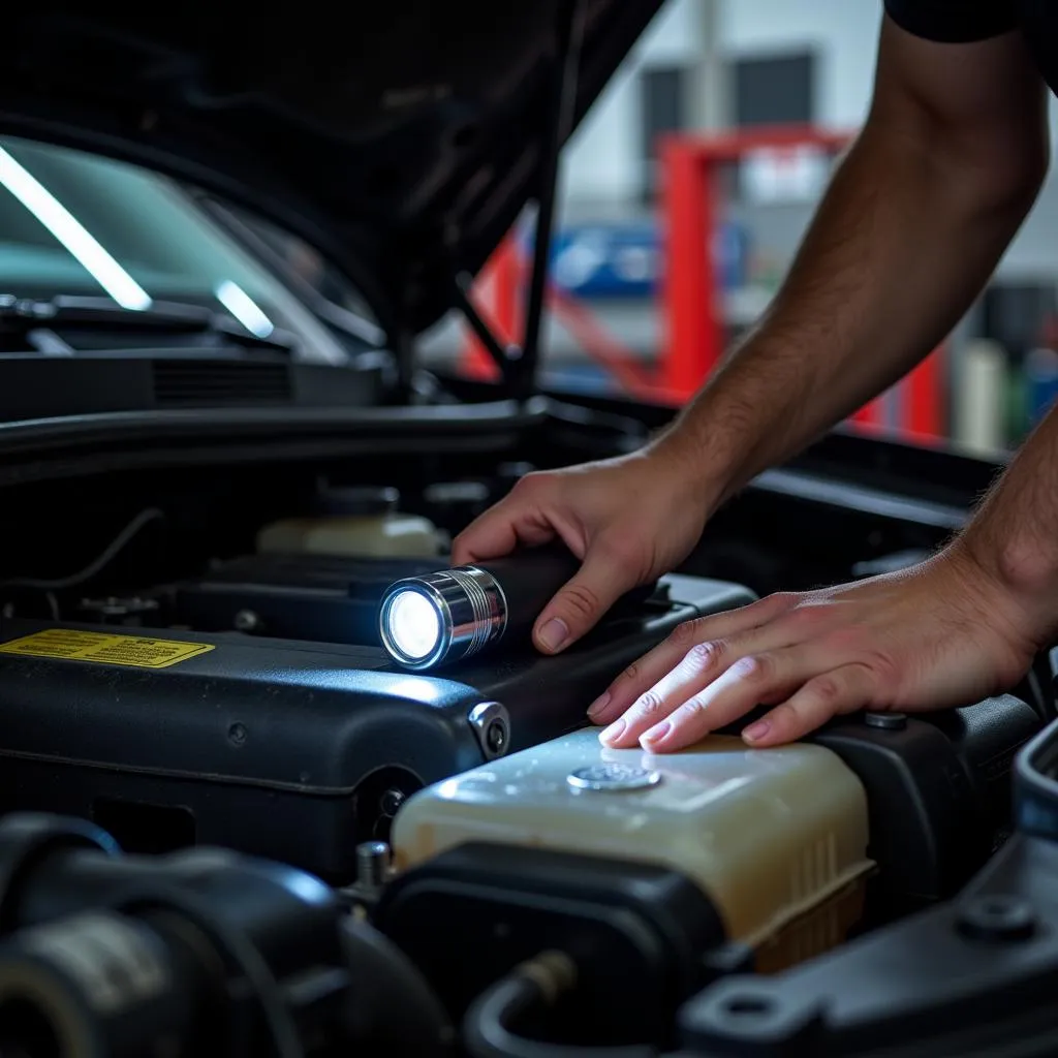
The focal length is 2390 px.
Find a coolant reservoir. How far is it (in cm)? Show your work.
Location: (680, 826)
Edges: (409, 800), (871, 864)
Size in pixels = sqrt((871 - 409)^2 + (864 - 800)^2) = 466 px
Actual size: about 17.7 cm
Distance = focal length * actual size / size in pixels = 2390 * 17.7 / 466 = 90.8 cm
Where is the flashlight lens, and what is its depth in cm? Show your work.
Location: (413, 624)
Edges: (405, 591), (423, 657)
Size in pixels = sqrt((423 - 405)^2 + (657 - 591)^2) = 68 px
Actual size: about 2.9 cm
Distance = focal length * actual size / size in pixels = 2390 * 2.9 / 68 = 101.9 cm
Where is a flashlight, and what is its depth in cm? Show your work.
Location: (468, 607)
Edges: (381, 638), (578, 564)
Size in pixels = sqrt((578 - 381)^2 + (638 - 564)^2) = 210 px
Actual size: about 9.2 cm
Distance = focal length * actual size / size in pixels = 2390 * 9.2 / 210 = 104.7 cm
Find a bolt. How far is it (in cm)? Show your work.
Location: (997, 919)
Edges: (958, 919), (1034, 920)
Size in pixels = sqrt((1034 - 958)^2 + (920 - 919)^2) = 76 px
Actual size: about 2.6 cm
Distance = focal length * actual size / size in pixels = 2390 * 2.6 / 76 = 81.8 cm
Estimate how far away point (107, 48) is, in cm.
133.8
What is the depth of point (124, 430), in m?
1.256
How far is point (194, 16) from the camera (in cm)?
132.5
